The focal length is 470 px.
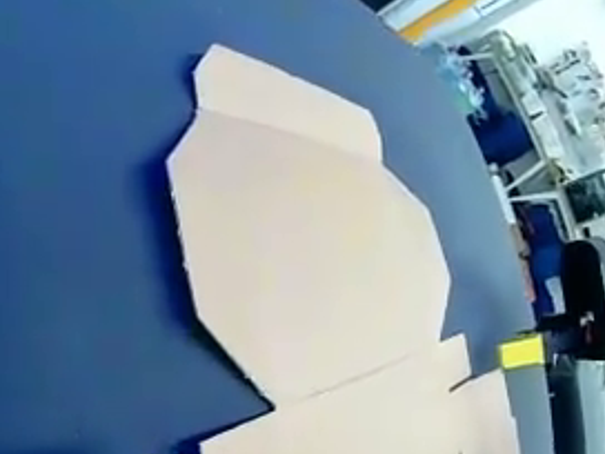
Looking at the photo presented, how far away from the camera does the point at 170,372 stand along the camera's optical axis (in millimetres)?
148

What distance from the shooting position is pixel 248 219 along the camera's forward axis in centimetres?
20.6

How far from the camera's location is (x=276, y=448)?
17.1 centimetres

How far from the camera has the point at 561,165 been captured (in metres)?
3.857

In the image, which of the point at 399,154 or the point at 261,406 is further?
the point at 399,154

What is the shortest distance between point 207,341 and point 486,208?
536mm

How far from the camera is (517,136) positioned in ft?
13.195

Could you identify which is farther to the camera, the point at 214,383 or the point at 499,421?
the point at 499,421

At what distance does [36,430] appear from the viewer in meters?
0.106

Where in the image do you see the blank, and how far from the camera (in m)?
[332,337], 0.225 m

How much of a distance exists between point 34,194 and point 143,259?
1.77 inches

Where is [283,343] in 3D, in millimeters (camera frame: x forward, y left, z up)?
(195, 7, -49)

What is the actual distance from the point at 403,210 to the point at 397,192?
0.014 metres

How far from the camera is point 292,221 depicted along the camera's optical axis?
23.4 centimetres

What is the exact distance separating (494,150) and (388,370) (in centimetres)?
436.8

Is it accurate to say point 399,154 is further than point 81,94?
Yes

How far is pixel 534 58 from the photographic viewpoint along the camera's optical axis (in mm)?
4263

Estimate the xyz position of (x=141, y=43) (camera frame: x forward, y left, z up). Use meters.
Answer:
(0.205, 0.072, 0.091)
